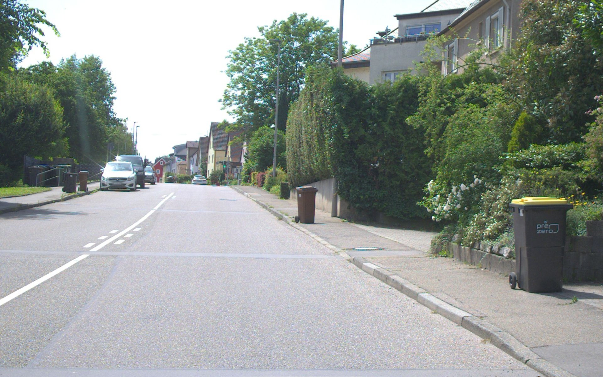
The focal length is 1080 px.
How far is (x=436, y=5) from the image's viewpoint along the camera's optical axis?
68.9 metres

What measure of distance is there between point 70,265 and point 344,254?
5.24 m

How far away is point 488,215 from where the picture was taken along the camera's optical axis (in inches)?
631

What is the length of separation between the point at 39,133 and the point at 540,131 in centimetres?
4431

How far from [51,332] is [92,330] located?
0.37 m

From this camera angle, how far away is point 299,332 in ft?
33.5

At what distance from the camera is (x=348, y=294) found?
13169 mm

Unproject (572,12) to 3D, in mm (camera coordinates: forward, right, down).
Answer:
(16111, 4080, -2568)

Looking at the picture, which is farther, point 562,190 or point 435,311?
point 562,190

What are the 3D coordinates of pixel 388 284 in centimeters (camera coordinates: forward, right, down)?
(1442, 120, 133)

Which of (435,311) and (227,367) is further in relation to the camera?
(435,311)

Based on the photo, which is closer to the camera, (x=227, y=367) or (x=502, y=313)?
(x=227, y=367)

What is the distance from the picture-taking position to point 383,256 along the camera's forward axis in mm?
18495

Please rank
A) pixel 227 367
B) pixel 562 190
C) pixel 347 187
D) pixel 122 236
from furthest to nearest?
pixel 347 187, pixel 122 236, pixel 562 190, pixel 227 367

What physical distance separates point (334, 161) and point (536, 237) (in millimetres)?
19274

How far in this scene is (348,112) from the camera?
29361 millimetres

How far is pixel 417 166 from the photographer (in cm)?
2942

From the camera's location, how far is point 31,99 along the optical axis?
185 ft

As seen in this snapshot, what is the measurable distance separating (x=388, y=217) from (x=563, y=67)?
1414cm

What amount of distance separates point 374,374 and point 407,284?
5.37 metres

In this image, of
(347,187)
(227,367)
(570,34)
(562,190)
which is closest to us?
(227,367)

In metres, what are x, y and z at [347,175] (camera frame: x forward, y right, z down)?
(29.92, 1.33, -0.25)

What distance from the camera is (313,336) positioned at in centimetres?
990
